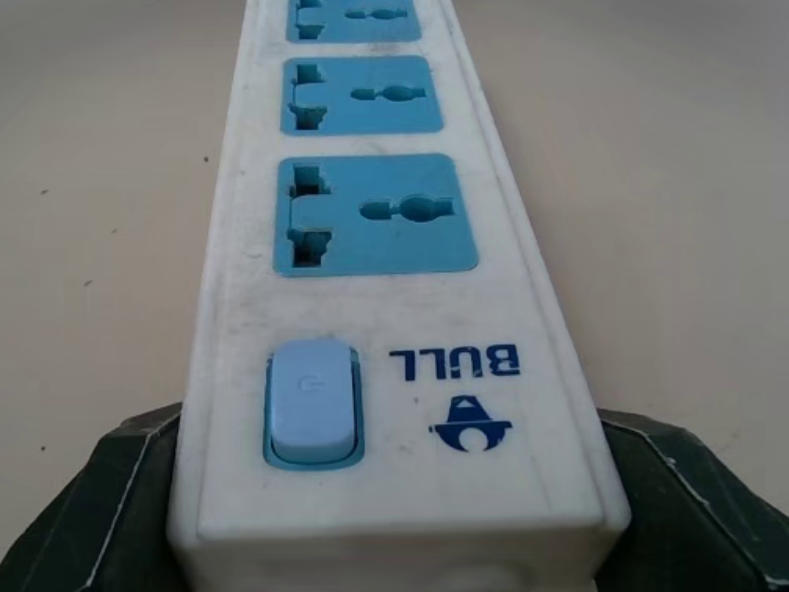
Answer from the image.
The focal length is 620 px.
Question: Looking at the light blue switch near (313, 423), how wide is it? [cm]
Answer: 1.0 cm

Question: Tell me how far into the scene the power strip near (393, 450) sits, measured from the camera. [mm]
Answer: 75 mm

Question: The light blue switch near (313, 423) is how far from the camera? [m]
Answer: 0.074 m

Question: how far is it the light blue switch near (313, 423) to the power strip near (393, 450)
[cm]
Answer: 1.0 cm

